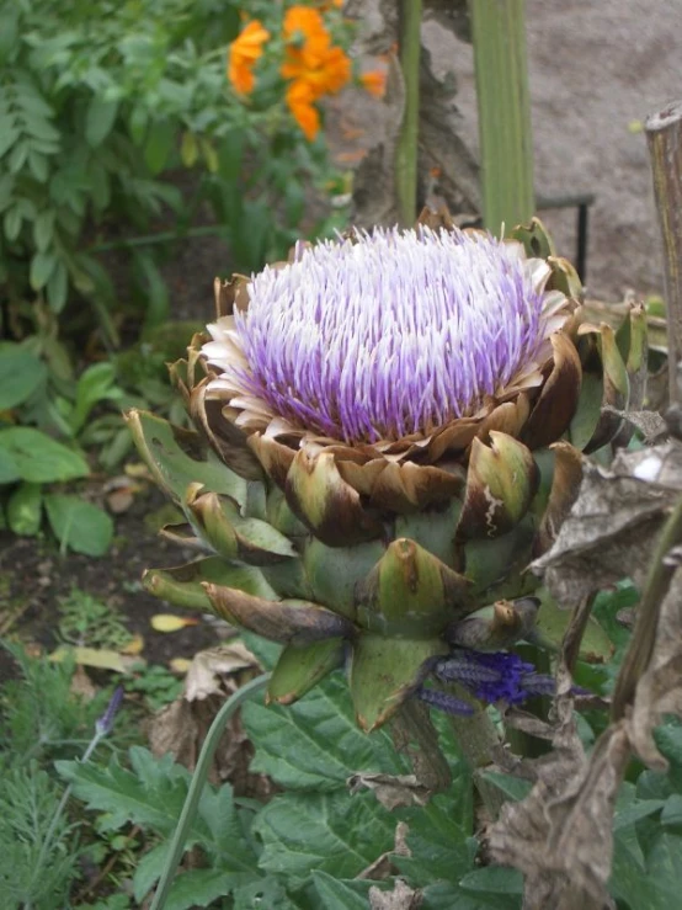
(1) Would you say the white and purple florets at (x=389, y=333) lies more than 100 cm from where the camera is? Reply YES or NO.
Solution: NO
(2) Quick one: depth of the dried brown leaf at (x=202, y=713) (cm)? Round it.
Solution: 77 cm
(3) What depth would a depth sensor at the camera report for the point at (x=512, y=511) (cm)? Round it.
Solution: 51 cm
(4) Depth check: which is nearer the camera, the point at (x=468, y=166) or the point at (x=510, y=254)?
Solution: the point at (x=510, y=254)
